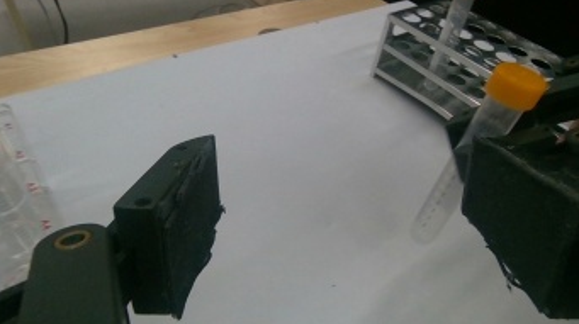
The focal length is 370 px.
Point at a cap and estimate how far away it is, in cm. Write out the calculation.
Pixel: (517, 85)
Edge pixels: (492, 75), (539, 98)
Apparent size = sqrt((539 - 492)^2 + (98 - 75)^2) = 52 px
Real size ≈ 2.0 cm
Distance = focal length * real size / apparent size = 370 * 2.0 / 52 = 14.2 cm
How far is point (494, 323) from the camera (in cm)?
23.0
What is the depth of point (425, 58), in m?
0.378
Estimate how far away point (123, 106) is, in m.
0.320
